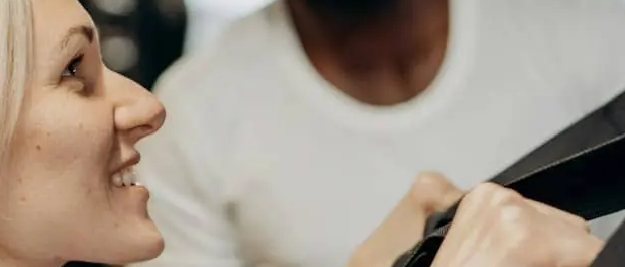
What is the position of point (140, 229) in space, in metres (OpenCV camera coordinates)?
(-0.09, 0.05, 0.67)

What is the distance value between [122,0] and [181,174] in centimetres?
16

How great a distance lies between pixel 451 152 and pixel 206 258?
7.9 inches

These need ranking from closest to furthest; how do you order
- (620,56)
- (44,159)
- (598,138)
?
1. (44,159)
2. (598,138)
3. (620,56)

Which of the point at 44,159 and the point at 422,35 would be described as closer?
the point at 44,159

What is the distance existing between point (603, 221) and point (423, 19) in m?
0.20

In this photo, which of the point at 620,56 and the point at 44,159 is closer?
the point at 44,159

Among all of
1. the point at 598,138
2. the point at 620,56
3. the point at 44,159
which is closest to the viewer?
the point at 44,159

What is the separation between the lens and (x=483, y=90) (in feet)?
3.17

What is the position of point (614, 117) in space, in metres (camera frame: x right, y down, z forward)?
(0.17, -0.01, 0.78)

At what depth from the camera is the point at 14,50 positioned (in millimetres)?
635

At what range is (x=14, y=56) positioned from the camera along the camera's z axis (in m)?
0.63

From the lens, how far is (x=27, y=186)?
2.12ft

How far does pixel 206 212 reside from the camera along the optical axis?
100cm

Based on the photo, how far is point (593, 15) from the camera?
99cm

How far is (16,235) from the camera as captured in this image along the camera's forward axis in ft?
2.15

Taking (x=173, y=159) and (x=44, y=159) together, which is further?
(x=173, y=159)

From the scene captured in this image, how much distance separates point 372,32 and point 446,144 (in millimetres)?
98

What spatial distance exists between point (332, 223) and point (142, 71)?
8.0 inches

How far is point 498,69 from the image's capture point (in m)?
0.97

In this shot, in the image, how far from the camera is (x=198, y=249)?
1.00 metres

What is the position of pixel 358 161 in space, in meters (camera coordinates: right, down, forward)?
(0.03, 0.02, 0.97)
